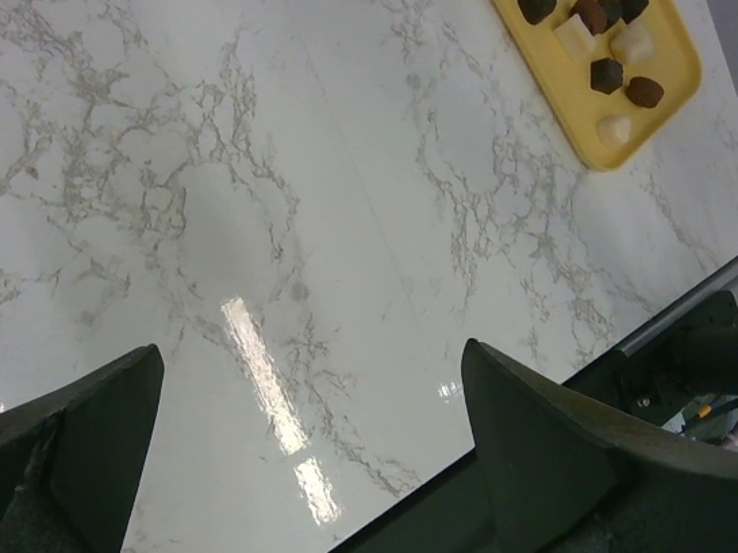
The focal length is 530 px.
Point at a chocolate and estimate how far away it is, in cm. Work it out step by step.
Location: (645, 92)
Edges: (628, 84), (659, 100)
Size in pixels = sqrt((659 - 628)^2 + (100 - 84)^2) = 35 px
Real size: about 3.3 cm
Depth = focal length * real size / size in pixels = 530 * 3.3 / 35 = 50.0 cm
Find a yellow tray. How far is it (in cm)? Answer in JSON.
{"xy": [675, 66], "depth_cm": 55.0}
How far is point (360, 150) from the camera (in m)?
0.390
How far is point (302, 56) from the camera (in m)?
0.377
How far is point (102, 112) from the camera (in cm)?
31.9
